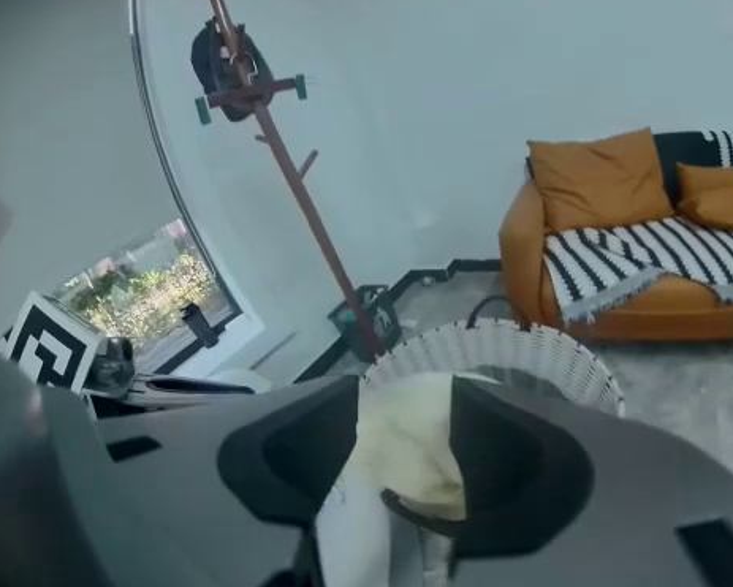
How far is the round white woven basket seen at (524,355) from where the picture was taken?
approximately 42.5 centimeters

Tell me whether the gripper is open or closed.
The gripper's jaws are apart, with a pale cream-coloured item visible between them.

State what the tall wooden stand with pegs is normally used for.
It is normally used for hanging up things such as coats, hats and bags.

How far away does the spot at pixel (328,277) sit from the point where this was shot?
approximately 114.7 centimeters

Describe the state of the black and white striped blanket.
It is draped over the seat of the sofa, with its fringed edge hanging over the front.

